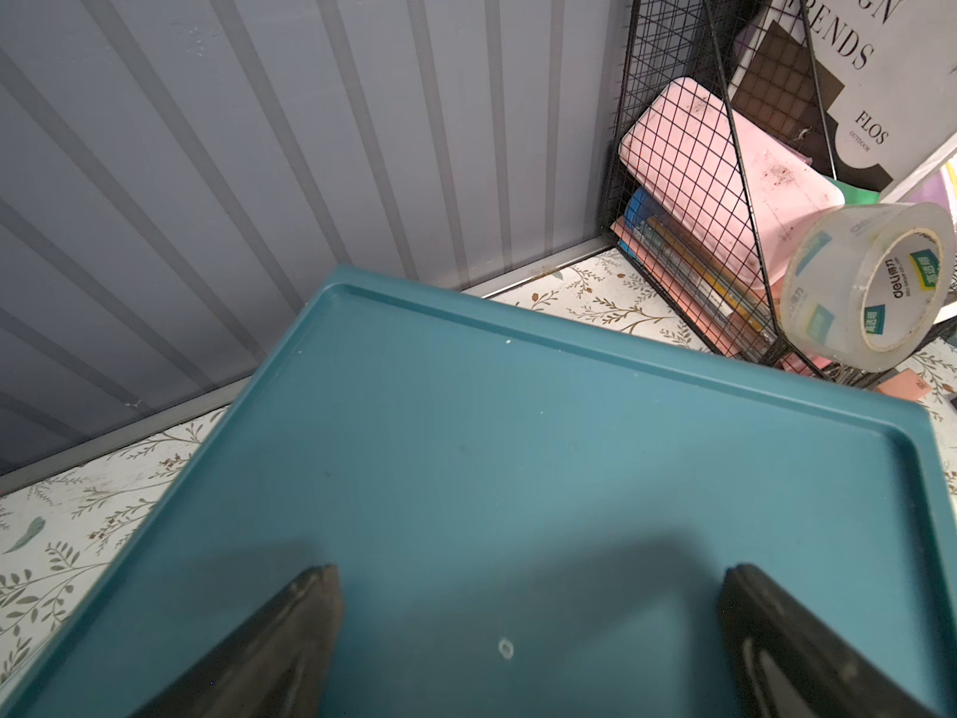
(1) Looking at this frame, should the TCP go left to align with the tape roll at (x=874, y=260)?
Solution: No
(2) how far forward along the gripper's axis is the tape roll at (x=874, y=260) relative to the finger tips
Answer in cm.
Solution: 19.2 cm
(3) How far is the tape roll at (x=874, y=260) from the tool's pointing line, up or down, in the wrist camera image? Answer in cm.
Solution: Up: 2.4 cm
